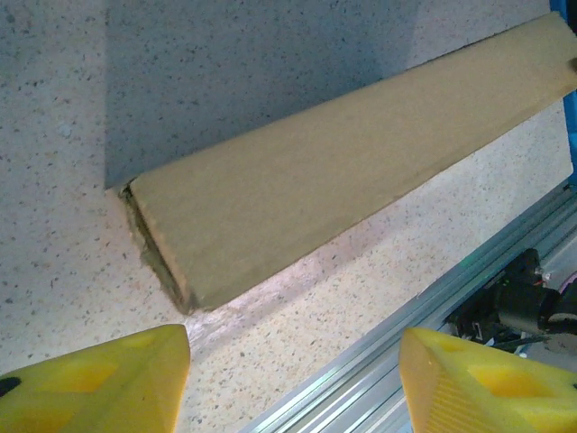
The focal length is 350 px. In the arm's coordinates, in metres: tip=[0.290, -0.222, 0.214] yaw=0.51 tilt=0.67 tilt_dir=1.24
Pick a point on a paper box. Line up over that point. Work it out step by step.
Paper box: at (343, 172)
Where the gripper would land: (237, 305)
Gap right in the image ≈ 0.045 m
Gap up in the image ≈ 0.049 m
Image right, in the arm's axes = (cos(yaw), sin(yaw)) = (cos(0.51), sin(0.51)) = (0.873, 0.488)
Image up, in the arm's axes = (-sin(yaw), cos(yaw)) = (-0.488, 0.873)
Move = gap right × image right + gap up × image up = 0.045 × (0.873, 0.488) + 0.049 × (-0.488, 0.873) = (0.015, 0.065) m
New position = tip + move = (0.290, -0.222) + (0.015, 0.065) = (0.305, -0.157) m
Distance to move = √(0.015² + 0.065²) = 0.067 m
Lined up before moving (within 0.02 m)? 0.067 ≥ 0.02, so no
